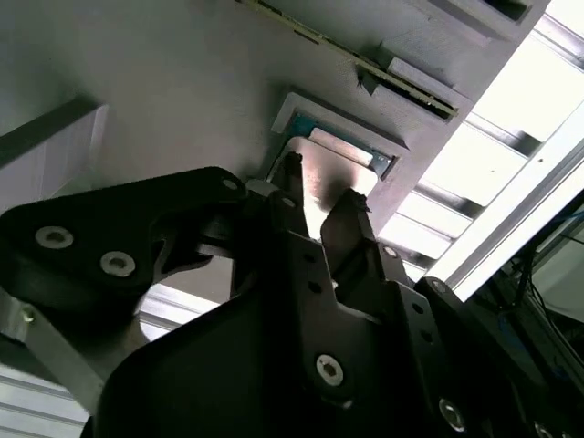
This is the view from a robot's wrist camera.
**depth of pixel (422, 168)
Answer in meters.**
Roughly 0.169 meters.

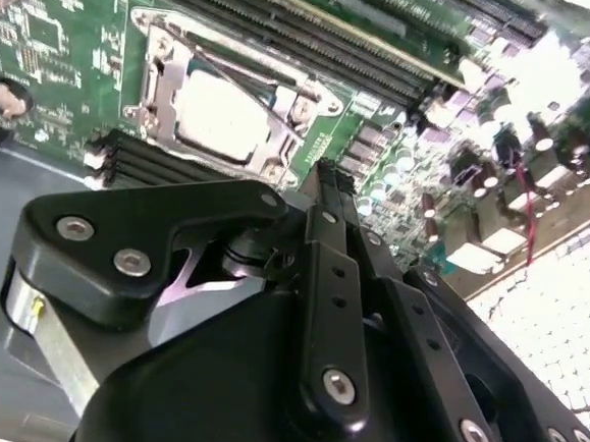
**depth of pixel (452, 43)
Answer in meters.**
Roughly 0.157 meters.

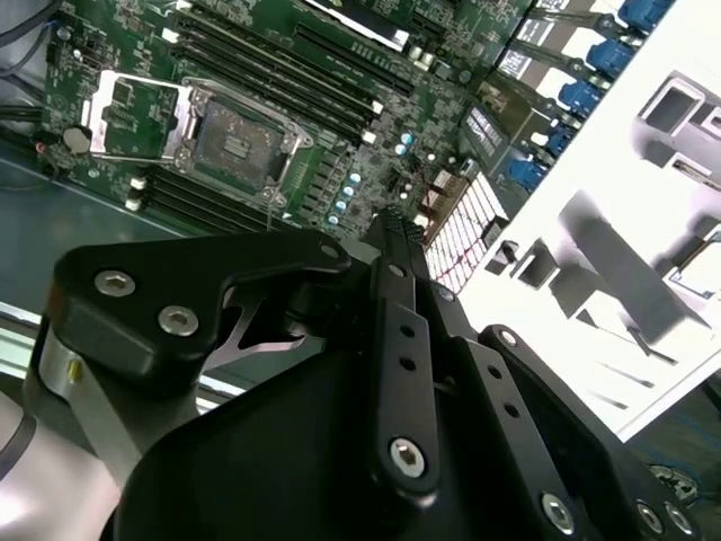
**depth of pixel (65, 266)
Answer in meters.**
Roughly 0.071 meters.

